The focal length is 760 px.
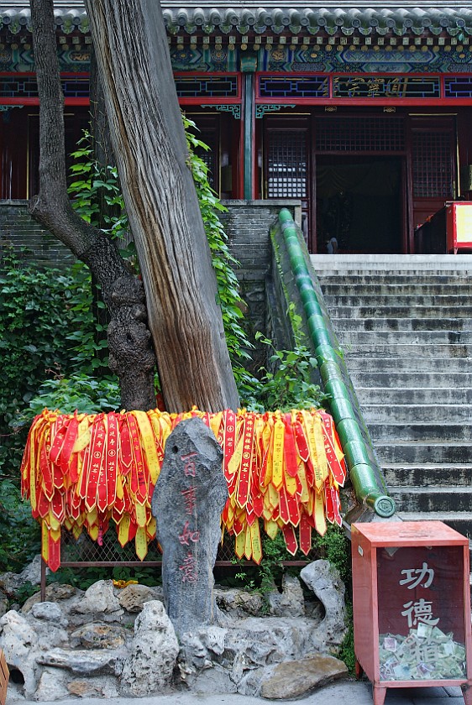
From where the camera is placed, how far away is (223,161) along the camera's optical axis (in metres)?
13.5

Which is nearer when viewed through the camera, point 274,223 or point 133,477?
point 133,477

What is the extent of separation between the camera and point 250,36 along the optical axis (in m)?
10.7

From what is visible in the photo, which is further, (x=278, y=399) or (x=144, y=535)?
(x=278, y=399)

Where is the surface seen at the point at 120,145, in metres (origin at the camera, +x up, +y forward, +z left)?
(1.46, 5.36, 0.81)

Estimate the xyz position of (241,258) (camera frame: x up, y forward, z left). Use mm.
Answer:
(1133, 9195, -66)

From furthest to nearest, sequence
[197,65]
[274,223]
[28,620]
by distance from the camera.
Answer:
[197,65]
[274,223]
[28,620]

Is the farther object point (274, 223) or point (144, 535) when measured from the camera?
point (274, 223)

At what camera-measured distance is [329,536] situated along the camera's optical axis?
15.1 feet

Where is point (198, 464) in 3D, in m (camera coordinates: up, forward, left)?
(-0.59, 4.03, 0.20)

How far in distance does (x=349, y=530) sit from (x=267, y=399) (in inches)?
64.5

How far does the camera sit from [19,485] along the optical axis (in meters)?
6.93

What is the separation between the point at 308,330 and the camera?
667 cm

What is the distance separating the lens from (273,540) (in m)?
4.60

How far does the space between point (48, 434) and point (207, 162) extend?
32.6ft

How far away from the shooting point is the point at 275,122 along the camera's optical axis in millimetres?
13664

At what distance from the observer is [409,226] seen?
13.7m

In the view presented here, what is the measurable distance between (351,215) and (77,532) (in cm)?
1365

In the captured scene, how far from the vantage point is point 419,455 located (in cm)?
579

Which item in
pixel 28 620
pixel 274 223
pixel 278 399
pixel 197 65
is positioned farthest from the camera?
pixel 197 65

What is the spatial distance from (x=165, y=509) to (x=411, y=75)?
9.98 m

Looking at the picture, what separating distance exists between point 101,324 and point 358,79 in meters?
7.27

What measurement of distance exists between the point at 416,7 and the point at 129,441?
1037cm
